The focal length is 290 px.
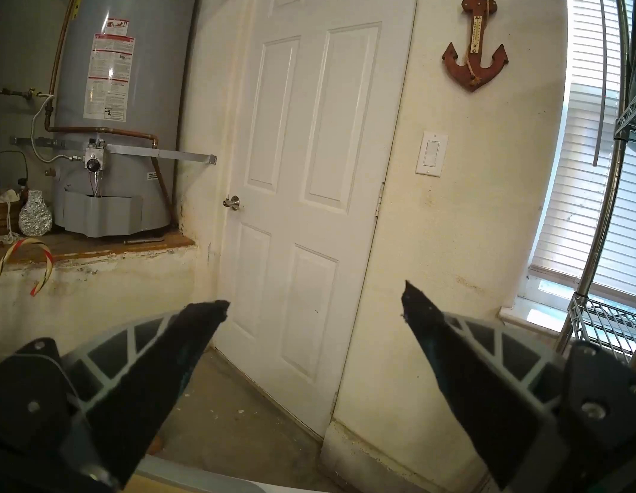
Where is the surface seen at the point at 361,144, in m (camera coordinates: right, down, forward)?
(0.145, -0.334, 0.929)

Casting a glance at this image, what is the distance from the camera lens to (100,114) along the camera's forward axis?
3.645 feet

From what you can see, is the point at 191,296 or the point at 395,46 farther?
the point at 191,296

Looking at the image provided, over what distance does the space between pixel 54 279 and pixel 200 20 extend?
4.906 feet

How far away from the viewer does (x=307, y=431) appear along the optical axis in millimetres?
1227

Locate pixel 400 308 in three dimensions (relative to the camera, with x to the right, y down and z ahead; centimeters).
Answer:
(24.7, 18.6, 86.7)

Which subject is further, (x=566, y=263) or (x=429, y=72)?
(x=429, y=72)

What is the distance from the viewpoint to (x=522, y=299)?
2.256ft

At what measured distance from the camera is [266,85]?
1175 mm

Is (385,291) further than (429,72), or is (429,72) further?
(385,291)

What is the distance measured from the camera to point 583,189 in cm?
59.0

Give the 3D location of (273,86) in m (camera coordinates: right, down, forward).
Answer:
(-0.185, -0.671, 1.150)

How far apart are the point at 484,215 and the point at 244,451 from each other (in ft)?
3.964

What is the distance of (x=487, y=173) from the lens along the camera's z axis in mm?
677

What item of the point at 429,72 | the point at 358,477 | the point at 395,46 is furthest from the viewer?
the point at 358,477

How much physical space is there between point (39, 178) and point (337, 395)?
172.6 centimetres

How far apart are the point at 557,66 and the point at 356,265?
0.779 meters

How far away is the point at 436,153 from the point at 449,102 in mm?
137

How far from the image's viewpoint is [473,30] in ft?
2.017

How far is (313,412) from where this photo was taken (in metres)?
1.204

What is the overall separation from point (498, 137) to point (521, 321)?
0.439 metres

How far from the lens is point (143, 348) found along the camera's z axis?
0.076m

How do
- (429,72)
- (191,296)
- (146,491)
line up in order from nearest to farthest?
(146,491) < (429,72) < (191,296)
